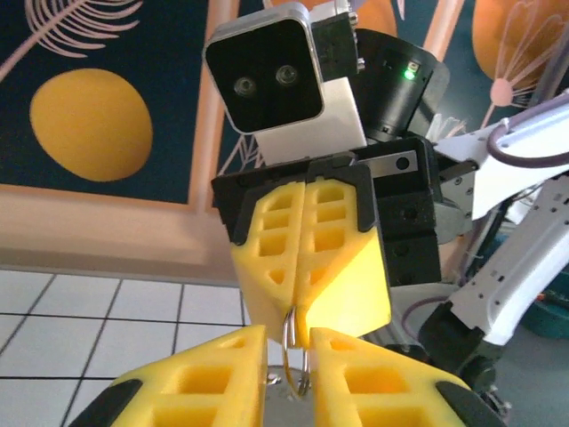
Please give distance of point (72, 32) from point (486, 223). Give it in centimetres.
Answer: They're about 79 cm apart.
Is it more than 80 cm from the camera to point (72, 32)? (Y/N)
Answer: N.
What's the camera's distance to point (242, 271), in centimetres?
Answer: Roughly 12 cm from the viewpoint.
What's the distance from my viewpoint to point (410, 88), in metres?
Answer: It's roughly 0.21 m from the lens.
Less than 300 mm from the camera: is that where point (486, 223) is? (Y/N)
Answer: N.
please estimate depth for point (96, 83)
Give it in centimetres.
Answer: I'd say 53 cm.
